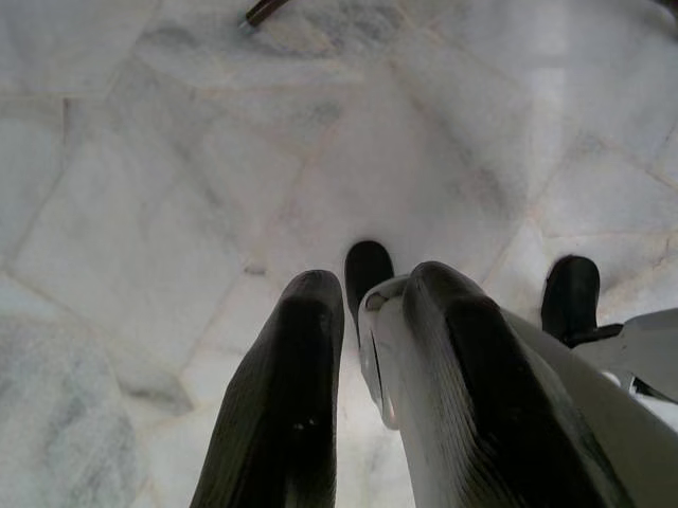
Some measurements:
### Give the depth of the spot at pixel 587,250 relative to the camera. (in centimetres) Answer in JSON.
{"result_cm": 64.7}

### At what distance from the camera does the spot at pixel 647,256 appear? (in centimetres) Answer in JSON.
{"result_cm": 64.5}

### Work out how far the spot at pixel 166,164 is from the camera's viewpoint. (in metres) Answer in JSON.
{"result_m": 0.663}

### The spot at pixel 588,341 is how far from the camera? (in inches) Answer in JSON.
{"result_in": 22.6}

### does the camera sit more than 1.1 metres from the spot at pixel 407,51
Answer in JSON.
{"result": false}

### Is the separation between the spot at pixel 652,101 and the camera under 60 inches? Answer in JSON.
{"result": true}

